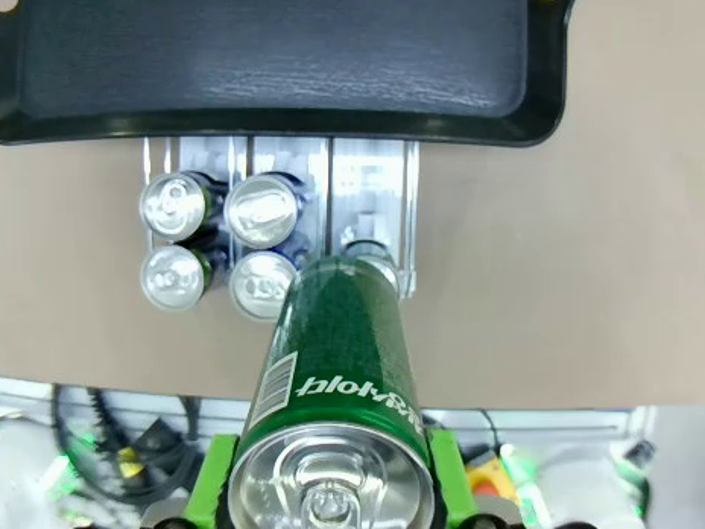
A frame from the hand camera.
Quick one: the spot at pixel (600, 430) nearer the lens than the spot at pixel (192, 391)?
no
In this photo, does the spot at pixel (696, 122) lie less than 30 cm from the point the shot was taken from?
no
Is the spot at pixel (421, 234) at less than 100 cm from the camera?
yes
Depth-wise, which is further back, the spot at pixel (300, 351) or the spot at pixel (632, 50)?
the spot at pixel (632, 50)
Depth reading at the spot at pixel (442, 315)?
53.9 cm
